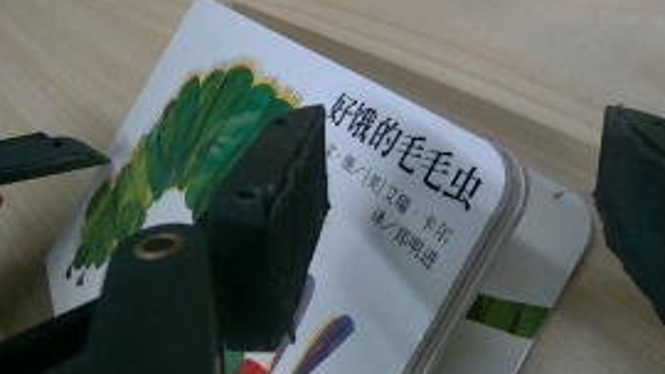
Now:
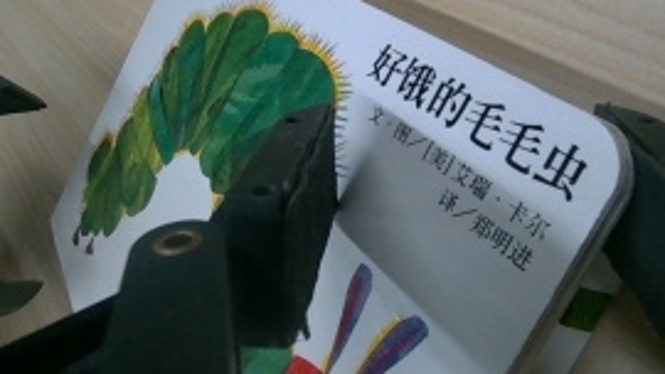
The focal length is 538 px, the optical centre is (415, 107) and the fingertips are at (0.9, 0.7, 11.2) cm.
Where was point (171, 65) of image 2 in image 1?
[169, 115]
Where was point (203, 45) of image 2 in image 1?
[197, 97]
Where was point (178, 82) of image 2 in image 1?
[174, 129]
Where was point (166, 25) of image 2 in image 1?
[167, 81]
